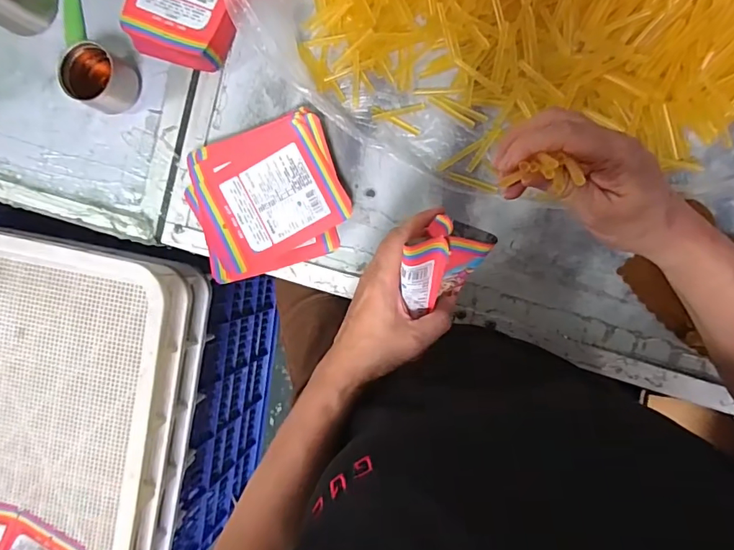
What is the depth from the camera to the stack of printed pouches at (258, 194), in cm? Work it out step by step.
Edges: (198, 223), (337, 172)
True size across the line of sight ≈ 15.9 cm
Apparent size = sqrt((337 - 198)^2 + (223 - 172)^2) = 148 px
Focal length ≈ 470 px
Depth = focal length * true size / apparent size = 470 * 15.9 / 148 = 50.5 cm
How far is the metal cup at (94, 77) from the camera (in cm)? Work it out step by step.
Edges: (61, 59), (138, 98)
True size across the line of sight ≈ 9.4 cm
Apparent size = sqrt((138 - 61)^2 + (98 - 59)^2) = 86 px
Depth = focal length * true size / apparent size = 470 * 9.4 / 86 = 51.4 cm
